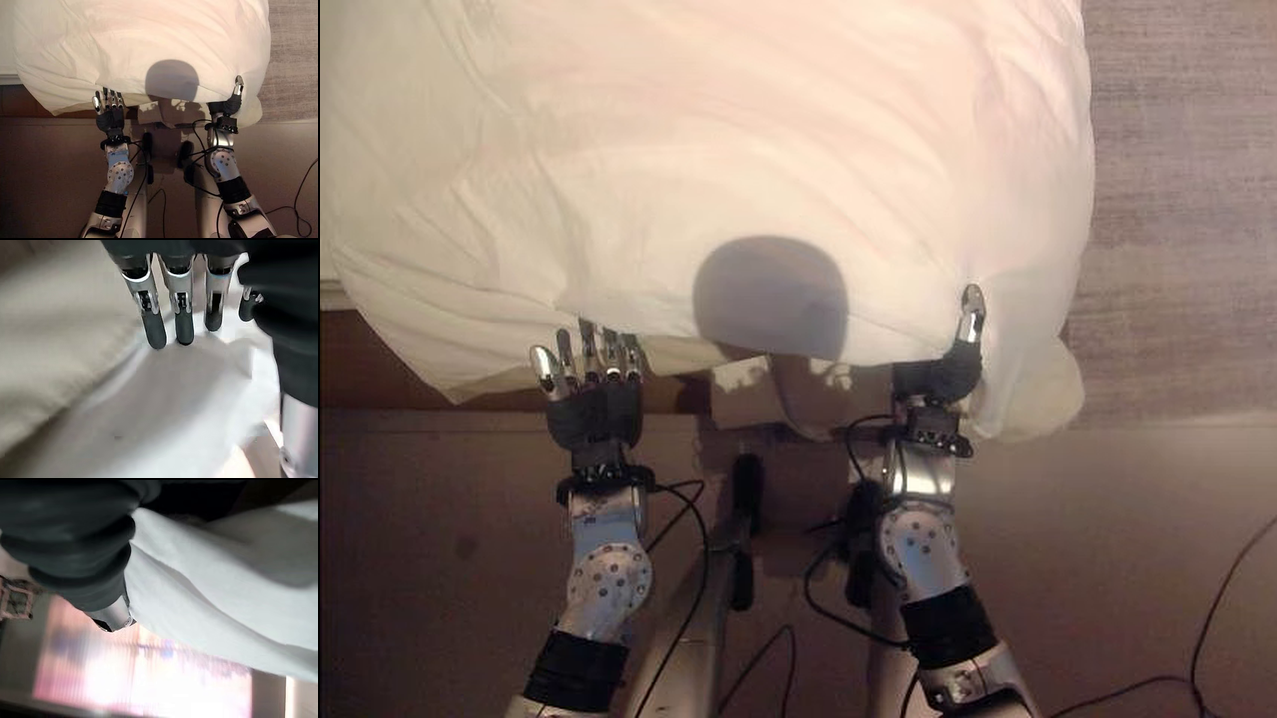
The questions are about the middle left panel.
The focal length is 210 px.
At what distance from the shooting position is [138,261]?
0.423ft

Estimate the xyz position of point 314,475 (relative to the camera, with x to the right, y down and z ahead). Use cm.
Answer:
(10.0, 7.5, 12.3)

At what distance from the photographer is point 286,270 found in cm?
7.1

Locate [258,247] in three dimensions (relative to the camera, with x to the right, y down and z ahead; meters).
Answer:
(0.036, -0.041, 0.077)

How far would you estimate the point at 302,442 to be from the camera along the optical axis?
0.115 metres

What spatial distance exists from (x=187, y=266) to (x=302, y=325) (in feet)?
0.272

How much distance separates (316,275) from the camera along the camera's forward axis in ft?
0.210

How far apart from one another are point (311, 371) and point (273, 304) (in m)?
0.035

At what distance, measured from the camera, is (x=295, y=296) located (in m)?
0.075

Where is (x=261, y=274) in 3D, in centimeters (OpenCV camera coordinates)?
(3.9, -3.2, 8.0)

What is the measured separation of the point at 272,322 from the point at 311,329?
0.054 ft

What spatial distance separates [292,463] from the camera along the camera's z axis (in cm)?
13.0

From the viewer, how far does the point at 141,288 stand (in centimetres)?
14.1

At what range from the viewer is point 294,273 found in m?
0.069

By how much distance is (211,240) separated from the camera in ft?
0.294
